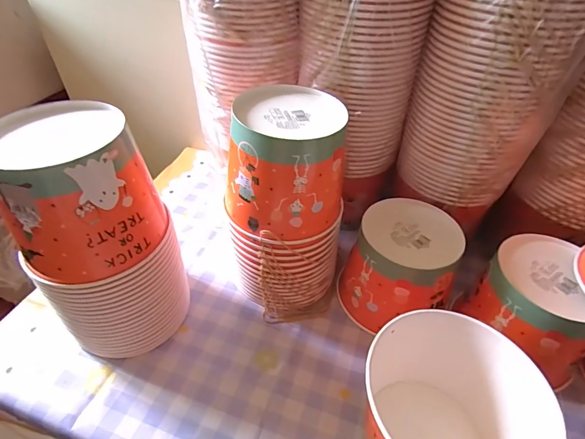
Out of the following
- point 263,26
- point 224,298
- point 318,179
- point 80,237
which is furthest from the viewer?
point 224,298

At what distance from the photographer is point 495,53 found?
0.390 m

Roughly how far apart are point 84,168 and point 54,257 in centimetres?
10.4

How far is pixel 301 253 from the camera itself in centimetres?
46.4

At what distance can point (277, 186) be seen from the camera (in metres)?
0.402

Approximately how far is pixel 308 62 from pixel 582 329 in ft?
1.470

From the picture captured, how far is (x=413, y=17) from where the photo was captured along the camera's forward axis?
41.9 cm

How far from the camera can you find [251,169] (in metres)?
0.399

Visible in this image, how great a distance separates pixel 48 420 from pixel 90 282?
0.182m

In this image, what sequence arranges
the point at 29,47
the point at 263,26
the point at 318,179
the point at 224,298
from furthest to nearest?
the point at 29,47 > the point at 224,298 > the point at 263,26 > the point at 318,179

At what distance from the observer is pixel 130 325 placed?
1.451ft

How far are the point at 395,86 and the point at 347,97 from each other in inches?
2.56

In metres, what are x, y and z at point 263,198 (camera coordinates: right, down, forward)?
(-0.033, -0.023, 0.415)

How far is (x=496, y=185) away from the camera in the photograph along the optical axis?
1.626 ft

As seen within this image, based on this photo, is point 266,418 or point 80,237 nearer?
point 80,237

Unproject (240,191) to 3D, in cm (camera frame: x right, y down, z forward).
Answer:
(-6.2, -3.4, 43.0)

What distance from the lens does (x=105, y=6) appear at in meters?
1.008

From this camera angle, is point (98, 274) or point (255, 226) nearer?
point (98, 274)

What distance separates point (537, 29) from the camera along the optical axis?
35.9cm

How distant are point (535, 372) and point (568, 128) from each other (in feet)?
0.980

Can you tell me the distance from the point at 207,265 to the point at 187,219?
12.5 cm

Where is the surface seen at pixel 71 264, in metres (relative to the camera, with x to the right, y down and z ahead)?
(-0.224, 0.045, 0.367)

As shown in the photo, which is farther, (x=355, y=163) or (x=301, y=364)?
(x=355, y=163)
